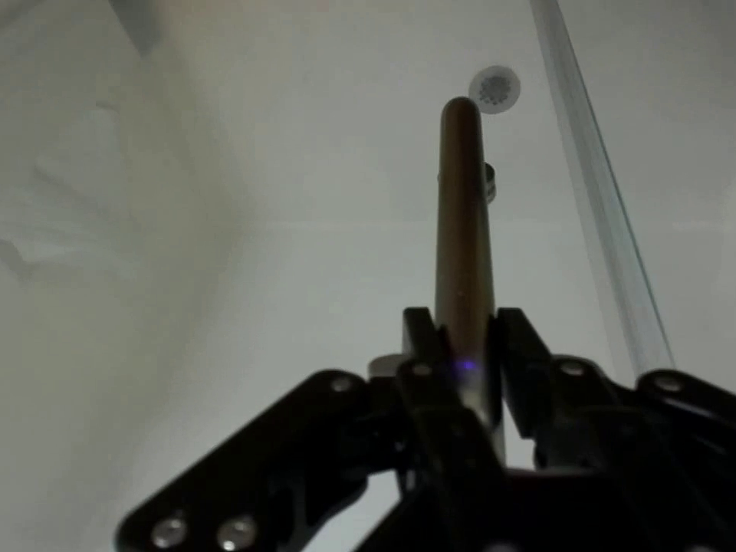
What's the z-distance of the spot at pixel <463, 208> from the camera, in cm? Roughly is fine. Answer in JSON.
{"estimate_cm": 20}
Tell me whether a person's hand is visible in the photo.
No, none is visible.
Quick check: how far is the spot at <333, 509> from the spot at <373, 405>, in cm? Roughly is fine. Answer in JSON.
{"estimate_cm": 2}
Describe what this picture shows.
A black robotic gripper reaches toward a long, round-ended metallic bar above a pale white surface with a round, drain-like fitting and a clear-edged panel to the right.
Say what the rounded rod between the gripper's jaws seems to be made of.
It seems to be made of smooth, shiny metal.
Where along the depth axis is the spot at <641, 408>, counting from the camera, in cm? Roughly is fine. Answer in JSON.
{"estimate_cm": 12}
